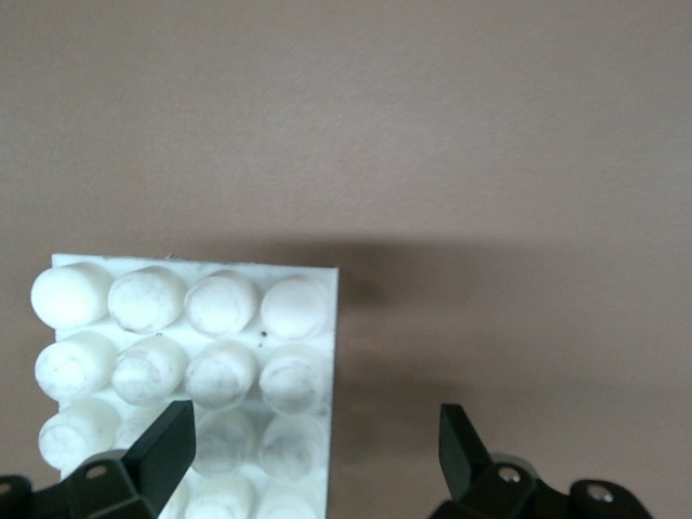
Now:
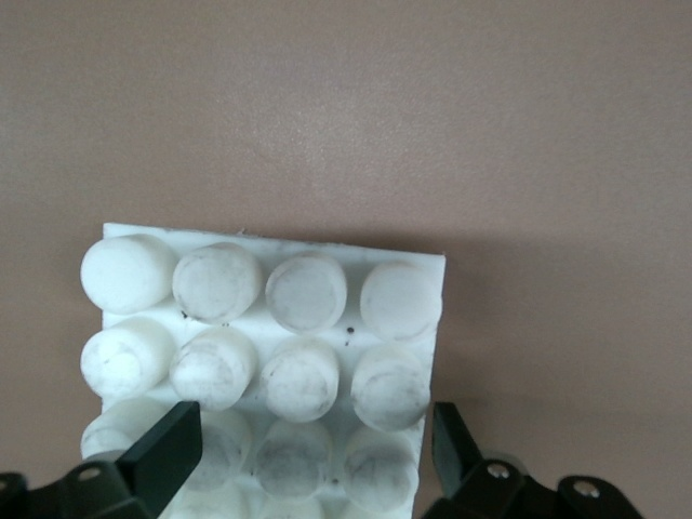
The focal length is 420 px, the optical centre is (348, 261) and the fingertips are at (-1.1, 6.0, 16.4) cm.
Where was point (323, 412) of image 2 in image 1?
[237, 402]
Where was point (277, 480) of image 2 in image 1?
[202, 460]
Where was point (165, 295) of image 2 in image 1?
[105, 312]
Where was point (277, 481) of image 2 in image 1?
[202, 461]
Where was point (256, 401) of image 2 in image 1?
[186, 396]
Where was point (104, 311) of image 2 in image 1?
[55, 328]
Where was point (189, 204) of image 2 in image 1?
[127, 235]
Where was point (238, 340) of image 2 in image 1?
[167, 346]
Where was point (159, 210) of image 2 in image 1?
[102, 241]
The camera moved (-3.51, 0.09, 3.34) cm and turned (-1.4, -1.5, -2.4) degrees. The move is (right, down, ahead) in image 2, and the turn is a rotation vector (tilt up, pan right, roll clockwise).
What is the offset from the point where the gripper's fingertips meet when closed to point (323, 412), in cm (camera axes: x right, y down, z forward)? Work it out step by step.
Same point in image 1: (237, 402)
Lens distortion: small
Corrected for the turn = (237, 402) rotated by (1.4, 1.5, 2.4) degrees = (244, 385)
Parallax in x = 244 - 323 = -79 px
Pixels from centre = 244 - 348 = -104 px
Depth = (focal length * move right - pixels from centre * move ahead) / parallax = (420 * (-3.51) - (-104) * 3.34) / (-79) = (-1474.2 - (-347.36)) / (-79) = -1126.84 / (-79) = 14.3 cm
Right of the camera = (x - centre x) * depth / focal length = (323 - 348) * 14.3 / 420 = -0.9 cm
Down from the camera = (y - centre y) * depth / focal length = (412 - 261) * 14.3 / 420 = 5.1 cm
From the fingertips = (right, down, depth) - fingertips = (-0.9, 5.1, 14.3) - (-1.1, 6.0, 16.4) = (0.2, -0.9, -2.1) cm
Is that point where the fingertips would close? maybe
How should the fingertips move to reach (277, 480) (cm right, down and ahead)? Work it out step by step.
Same point in image 1: (202, 460)
Lens distortion: small
Corrected for the turn = (202, 460) rotated by (1.4, 1.5, 2.4) degrees = (208, 440)
Parallax in x = 208 - 277 = -69 px
Pixels from centre = 208 - 348 = -140 px
Depth = (focal length * move right - pixels from centre * move ahead) / parallax = (420 * (-3.51) - (-140) * 3.34) / (-69) = (-1474.2 - (-467.6)) / (-69) = -1006.6 / (-69) = 14.6 cm
Right of the camera = (x - centre x) * depth / focal length = (277 - 348) * 14.6 / 420 = -2.5 cm
Down from the camera = (y - centre y) * depth / focal length = (480 - 261) * 14.6 / 420 = 7.6 cm
From the fingertips = (right, down, depth) - fingertips = (-2.5, 7.6, 14.6) - (-1.1, 6.0, 16.4) = (-1.4, 1.6, -1.8) cm
Is that point where the fingertips would close? maybe
